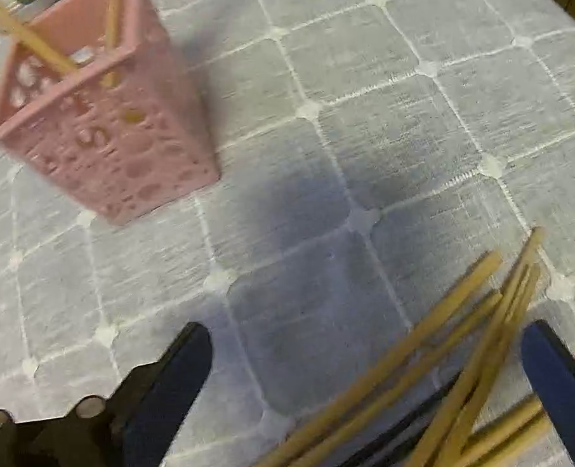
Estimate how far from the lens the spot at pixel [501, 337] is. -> 5.8 in
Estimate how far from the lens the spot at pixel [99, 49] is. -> 6.5 in
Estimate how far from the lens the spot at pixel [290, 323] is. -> 6.8 in
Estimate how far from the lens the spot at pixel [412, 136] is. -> 7.4 in
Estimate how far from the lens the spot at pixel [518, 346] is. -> 5.8 in
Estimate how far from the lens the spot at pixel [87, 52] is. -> 6.5 in
